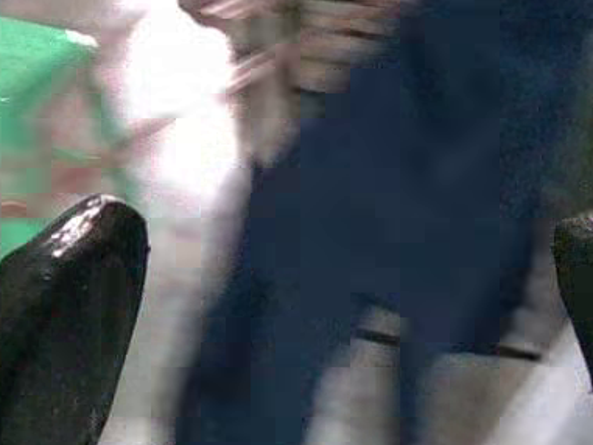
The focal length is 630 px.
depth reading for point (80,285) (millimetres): 78
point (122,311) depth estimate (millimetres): 94
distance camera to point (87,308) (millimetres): 80
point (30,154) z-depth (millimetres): 898
